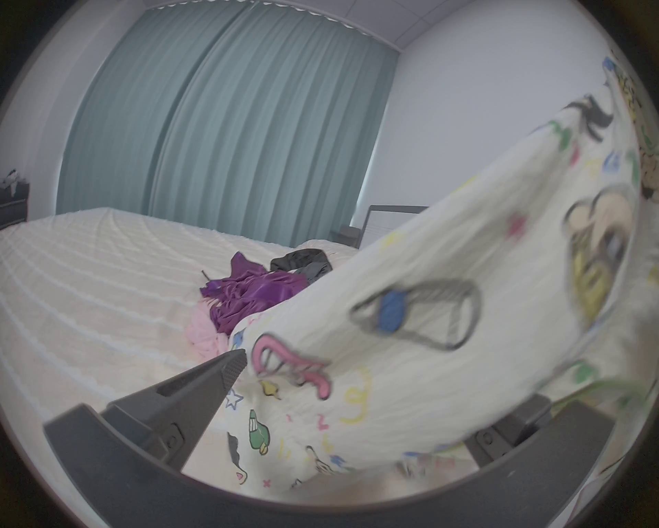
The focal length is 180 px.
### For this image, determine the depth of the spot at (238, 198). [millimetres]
Approx. 1249 mm

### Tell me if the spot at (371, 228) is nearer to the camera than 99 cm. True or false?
False

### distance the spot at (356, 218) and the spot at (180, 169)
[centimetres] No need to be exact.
Approx. 153 cm

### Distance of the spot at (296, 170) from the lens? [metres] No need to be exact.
Approx. 1.33 m

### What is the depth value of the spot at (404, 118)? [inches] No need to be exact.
Approx. 43 in

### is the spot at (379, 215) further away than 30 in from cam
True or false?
True

